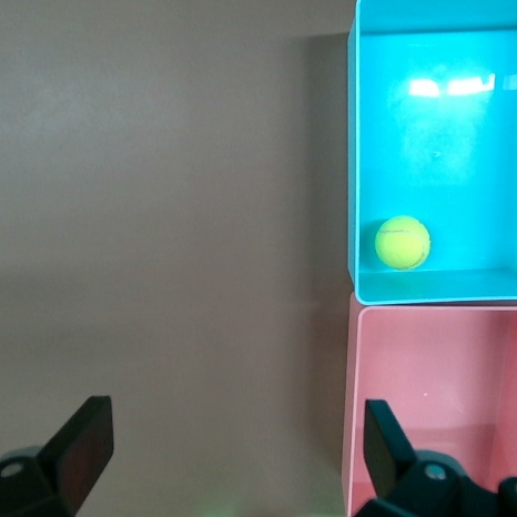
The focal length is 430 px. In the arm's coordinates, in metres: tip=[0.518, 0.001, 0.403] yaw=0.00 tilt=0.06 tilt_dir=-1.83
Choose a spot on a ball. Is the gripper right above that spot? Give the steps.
Ball: pixel (402, 242)
Spot straight below the gripper: (263, 244)
Offset right in the image ~ 0.164 m
Offset up in the image ~ 0.009 m
Image right, in the arm's axes = (cos(yaw), sin(yaw)) = (cos(0.00), sin(0.00)) = (1.000, 0.000)
Image up, in the arm's axes = (-sin(yaw), cos(yaw)) = (0.000, 1.000)
Move = offset right * image right + offset up * image up = 0.164 * (1.000, 0.000) + 0.009 * (0.000, 1.000) = (0.164, 0.009) m
Target = tip + move = (0.518, 0.001) + (0.164, 0.009) = (0.682, 0.010) m
Distance to move = sqrt(0.164**2 + 0.009**2) = 0.164 m
Lined up (within 0.02 m)? 0.164 >= 0.02, so no
